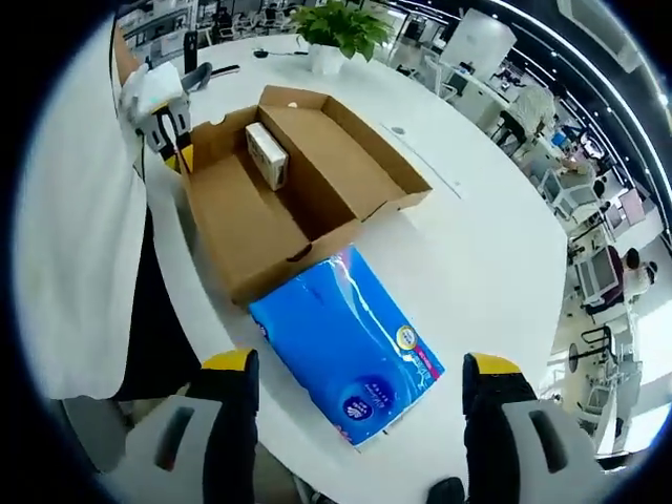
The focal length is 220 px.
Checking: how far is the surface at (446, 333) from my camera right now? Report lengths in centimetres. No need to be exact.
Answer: From the viewpoint of this photo, the surface at (446, 333) is 30 centimetres away.
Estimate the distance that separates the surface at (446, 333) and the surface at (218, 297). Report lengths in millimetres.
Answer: The Euclidean distance from the surface at (446, 333) to the surface at (218, 297) measures 328 millimetres.
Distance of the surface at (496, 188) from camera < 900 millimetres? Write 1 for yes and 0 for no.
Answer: 1
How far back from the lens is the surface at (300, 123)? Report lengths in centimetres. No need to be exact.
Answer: The range from the camera to the surface at (300, 123) is 31 centimetres.
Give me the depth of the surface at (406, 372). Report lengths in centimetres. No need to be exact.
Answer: In camera coordinates, the surface at (406, 372) has a depth of 14 centimetres.
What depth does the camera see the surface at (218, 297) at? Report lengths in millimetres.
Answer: Looking through the camera, the surface at (218, 297) is about 242 millimetres away.
